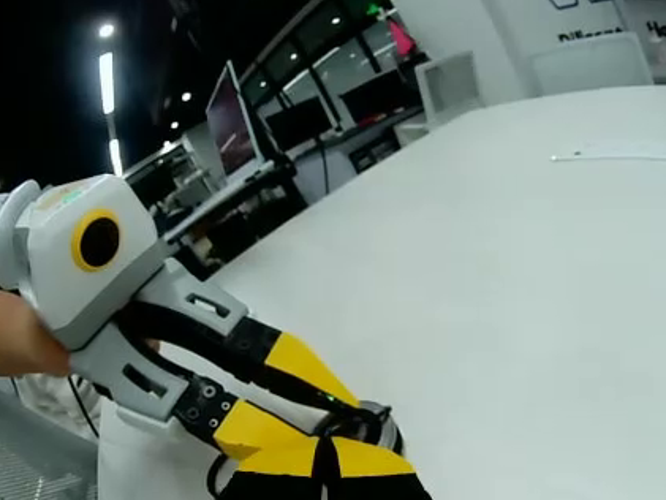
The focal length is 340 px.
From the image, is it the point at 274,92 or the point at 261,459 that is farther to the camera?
the point at 274,92

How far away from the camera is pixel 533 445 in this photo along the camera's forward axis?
0.099 m

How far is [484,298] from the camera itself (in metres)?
0.196

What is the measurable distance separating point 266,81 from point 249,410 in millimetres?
4802

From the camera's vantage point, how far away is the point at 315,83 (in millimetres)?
3783

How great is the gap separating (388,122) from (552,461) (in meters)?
2.138

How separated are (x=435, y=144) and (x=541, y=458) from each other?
2.268 ft

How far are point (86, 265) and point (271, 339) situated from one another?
0.300ft

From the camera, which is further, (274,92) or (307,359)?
(274,92)

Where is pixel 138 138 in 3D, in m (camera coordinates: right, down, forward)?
(-2.673, -1.596, 3.904)

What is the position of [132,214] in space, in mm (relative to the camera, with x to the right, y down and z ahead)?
(-95, -18, 138)

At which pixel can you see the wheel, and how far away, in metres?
[370,423], 0.128 metres

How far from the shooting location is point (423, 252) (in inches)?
11.36

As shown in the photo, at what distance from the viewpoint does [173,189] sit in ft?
10.679

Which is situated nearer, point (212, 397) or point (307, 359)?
point (212, 397)

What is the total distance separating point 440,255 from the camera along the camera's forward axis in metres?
0.270

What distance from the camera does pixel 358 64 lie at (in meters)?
3.319

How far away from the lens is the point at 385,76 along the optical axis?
2.729 metres
